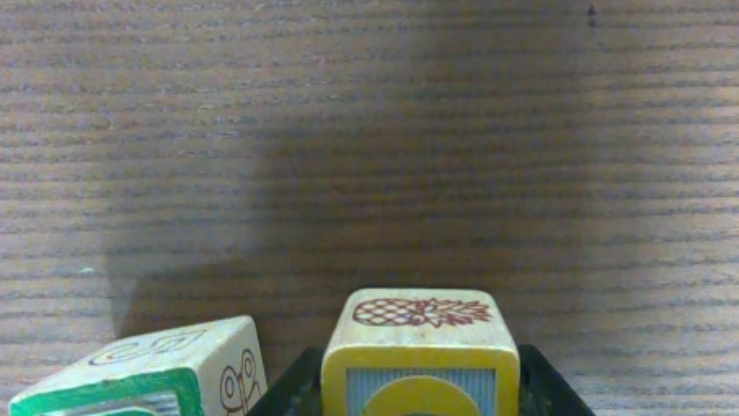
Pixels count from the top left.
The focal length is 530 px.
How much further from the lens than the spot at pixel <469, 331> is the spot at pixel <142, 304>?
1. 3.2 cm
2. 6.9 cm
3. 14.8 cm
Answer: 1
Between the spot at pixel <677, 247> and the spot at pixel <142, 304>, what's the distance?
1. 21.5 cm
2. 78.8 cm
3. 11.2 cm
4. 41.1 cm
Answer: 3
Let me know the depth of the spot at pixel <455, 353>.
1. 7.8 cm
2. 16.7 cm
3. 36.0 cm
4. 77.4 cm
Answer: 1
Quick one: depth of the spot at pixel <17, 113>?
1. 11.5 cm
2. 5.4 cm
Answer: 1
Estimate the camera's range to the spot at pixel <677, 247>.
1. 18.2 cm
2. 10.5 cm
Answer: 2
